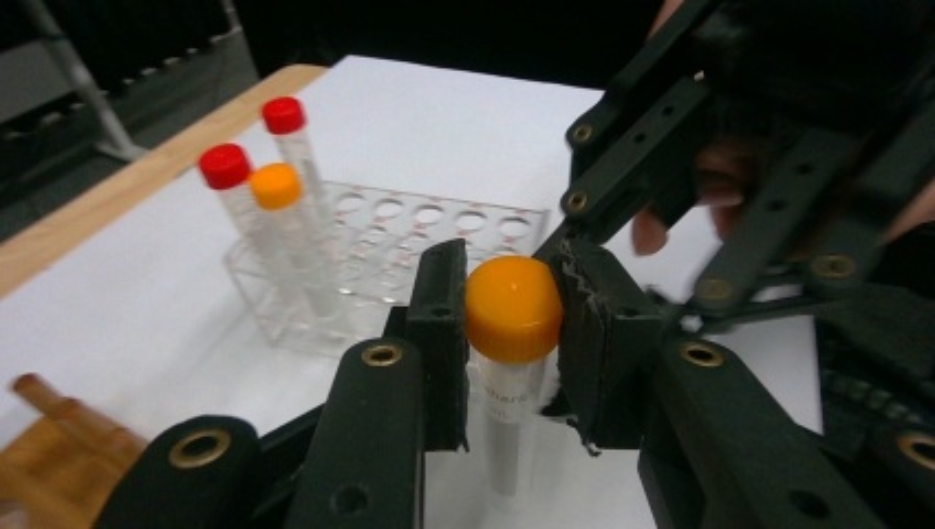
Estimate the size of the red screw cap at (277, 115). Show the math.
Real size ≈ 1.9 cm
Endpoints: (263, 115), (303, 115)
Size in pixels = 303 − 263 = 40 px
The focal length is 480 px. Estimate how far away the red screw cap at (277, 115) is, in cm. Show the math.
Distance = focal length × real size ÷ size in pixels = 480 × 1.9 ÷ 40 = 22.8 cm
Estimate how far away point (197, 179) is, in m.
0.42
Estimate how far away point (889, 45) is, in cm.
10.5
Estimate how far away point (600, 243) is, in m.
0.14
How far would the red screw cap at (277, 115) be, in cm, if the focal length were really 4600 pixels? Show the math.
Distance = focal length × real size ÷ size in pixels = 4600 × 1.9 ÷ 40 = 218.5 cm
